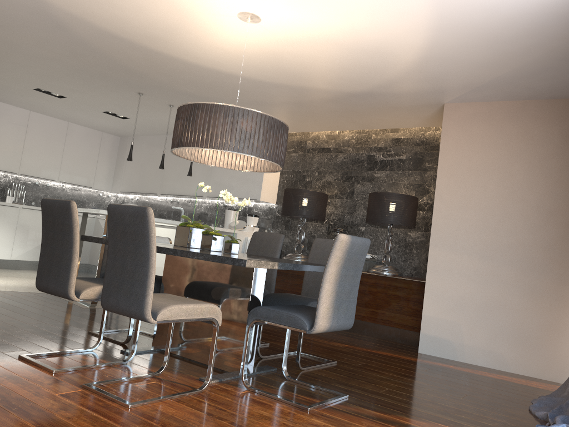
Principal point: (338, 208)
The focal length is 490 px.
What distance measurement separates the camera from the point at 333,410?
2683 millimetres

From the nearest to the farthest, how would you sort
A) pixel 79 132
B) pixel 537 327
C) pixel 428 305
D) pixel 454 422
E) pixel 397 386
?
1. pixel 454 422
2. pixel 397 386
3. pixel 537 327
4. pixel 428 305
5. pixel 79 132

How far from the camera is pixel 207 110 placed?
10.4 feet

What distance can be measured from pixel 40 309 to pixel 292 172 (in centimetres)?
369

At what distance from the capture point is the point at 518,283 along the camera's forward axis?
4413mm

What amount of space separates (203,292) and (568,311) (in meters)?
3.03

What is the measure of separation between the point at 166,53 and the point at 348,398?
11.4 feet

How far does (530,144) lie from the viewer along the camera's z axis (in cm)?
453

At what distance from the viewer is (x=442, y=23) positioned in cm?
336

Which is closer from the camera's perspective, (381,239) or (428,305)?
(428,305)

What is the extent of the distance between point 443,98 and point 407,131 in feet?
4.69

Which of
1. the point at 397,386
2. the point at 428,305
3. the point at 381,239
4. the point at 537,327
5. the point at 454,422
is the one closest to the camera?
the point at 454,422

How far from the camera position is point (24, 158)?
7.74m

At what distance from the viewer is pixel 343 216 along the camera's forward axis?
660 cm

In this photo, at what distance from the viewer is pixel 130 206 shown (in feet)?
8.10

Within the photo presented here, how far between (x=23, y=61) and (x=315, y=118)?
329 centimetres

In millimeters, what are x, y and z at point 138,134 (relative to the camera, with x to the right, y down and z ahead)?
(-3530, -1305, 8647)

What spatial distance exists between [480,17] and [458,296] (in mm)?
2539

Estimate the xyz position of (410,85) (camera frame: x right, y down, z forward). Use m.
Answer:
(0.68, -1.16, 4.61)

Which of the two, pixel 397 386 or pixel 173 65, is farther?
pixel 173 65

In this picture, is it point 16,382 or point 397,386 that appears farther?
point 397,386

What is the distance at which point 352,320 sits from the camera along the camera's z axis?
2.96 metres

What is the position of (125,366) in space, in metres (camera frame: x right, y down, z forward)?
(-1.32, 0.98, 3.02)
